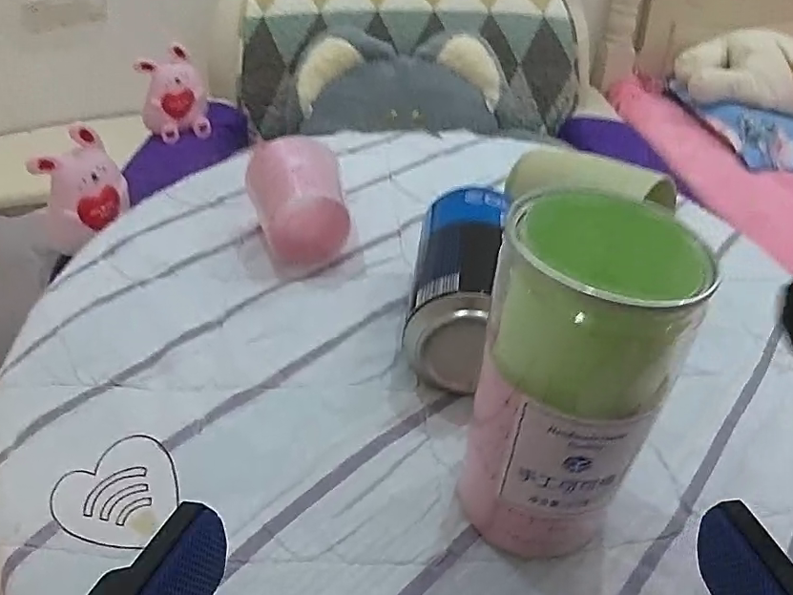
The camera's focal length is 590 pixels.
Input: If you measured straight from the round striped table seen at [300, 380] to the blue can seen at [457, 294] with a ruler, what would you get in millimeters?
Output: 94 mm
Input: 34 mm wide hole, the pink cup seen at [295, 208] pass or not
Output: no
